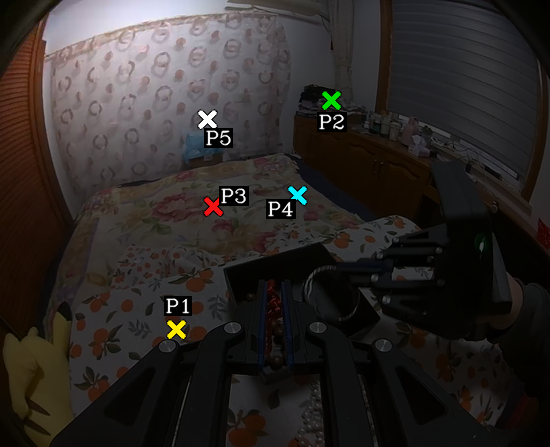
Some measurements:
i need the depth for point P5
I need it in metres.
1.66 m.
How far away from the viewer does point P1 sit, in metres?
0.22 m.
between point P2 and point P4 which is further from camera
Point P2.
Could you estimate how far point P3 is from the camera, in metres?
0.95 m.
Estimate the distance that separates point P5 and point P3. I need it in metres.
1.21 m.
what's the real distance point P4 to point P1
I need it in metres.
0.92 m.
